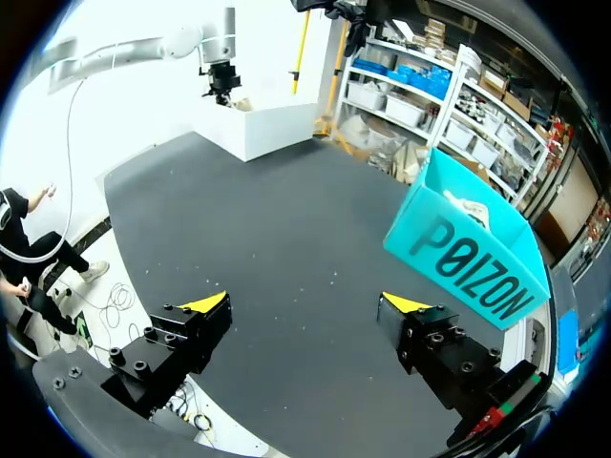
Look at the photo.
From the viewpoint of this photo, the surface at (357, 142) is 233 cm away.
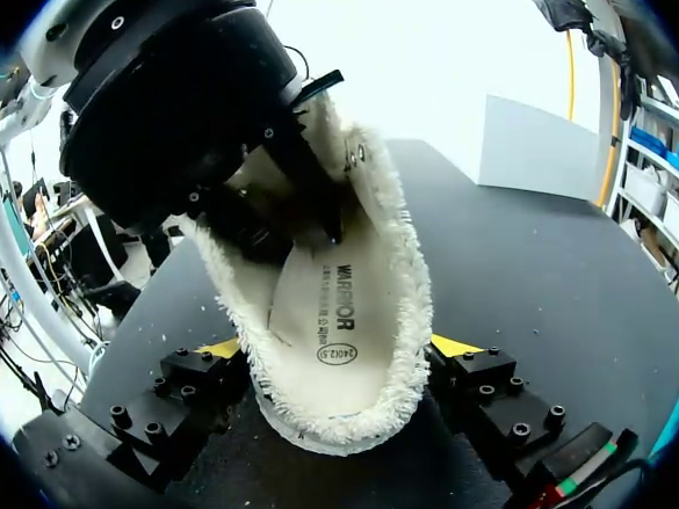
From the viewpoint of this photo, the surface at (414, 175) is 35 cm away.
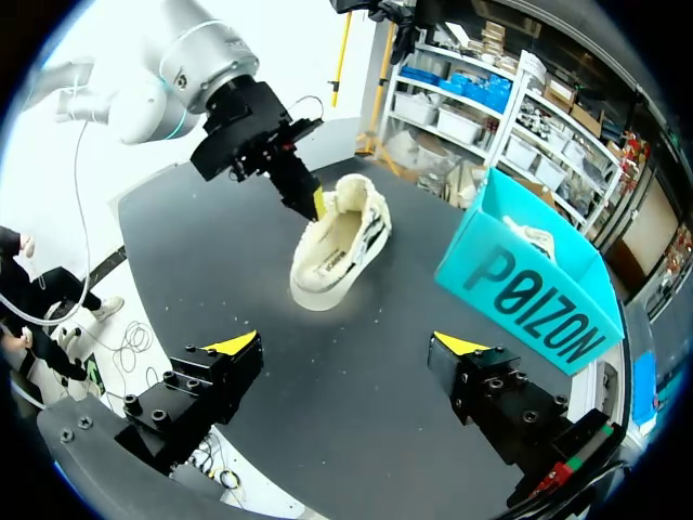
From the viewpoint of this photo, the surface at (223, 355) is 7 cm away.
